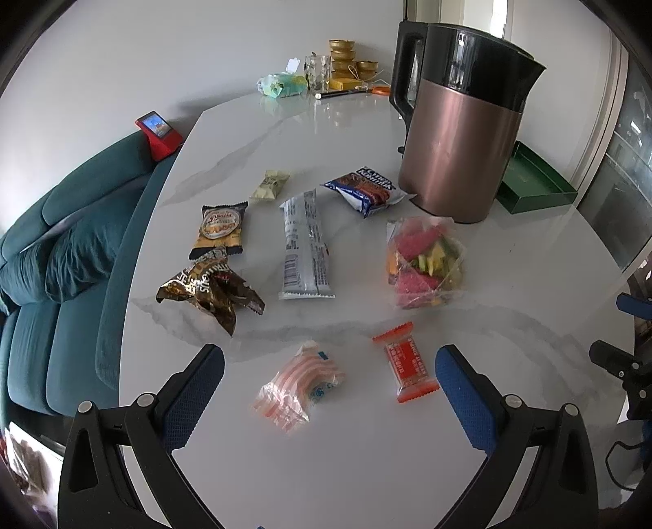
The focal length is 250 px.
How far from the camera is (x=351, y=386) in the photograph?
0.18 meters

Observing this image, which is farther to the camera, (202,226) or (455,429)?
(202,226)

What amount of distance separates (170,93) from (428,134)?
3.435 feet

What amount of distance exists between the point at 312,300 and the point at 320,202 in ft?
0.47

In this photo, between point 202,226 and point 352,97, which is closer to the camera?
point 202,226

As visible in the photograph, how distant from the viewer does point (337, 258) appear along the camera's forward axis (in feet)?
0.84

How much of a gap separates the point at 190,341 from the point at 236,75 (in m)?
1.01

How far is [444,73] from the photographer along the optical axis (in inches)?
6.66

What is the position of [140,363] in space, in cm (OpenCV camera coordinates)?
(-18.5, 8.9, 18.5)

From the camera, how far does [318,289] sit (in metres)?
0.21

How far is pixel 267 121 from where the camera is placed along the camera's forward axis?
1.666 ft

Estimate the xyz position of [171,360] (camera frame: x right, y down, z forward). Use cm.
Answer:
(-14.5, 8.1, 19.0)

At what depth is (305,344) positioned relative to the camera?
203 mm

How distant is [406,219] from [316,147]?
0.925 feet

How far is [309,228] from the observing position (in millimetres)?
248

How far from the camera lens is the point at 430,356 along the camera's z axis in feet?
0.63

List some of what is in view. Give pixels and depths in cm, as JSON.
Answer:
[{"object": "table", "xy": [367, 468], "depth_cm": 14.2}, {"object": "red bar", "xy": [406, 368], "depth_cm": 17.2}, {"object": "kettle", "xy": [461, 134], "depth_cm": 20.6}, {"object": "striped pack", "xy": [300, 385], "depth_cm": 16.0}]

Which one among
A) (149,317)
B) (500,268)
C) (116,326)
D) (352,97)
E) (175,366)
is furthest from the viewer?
(352,97)
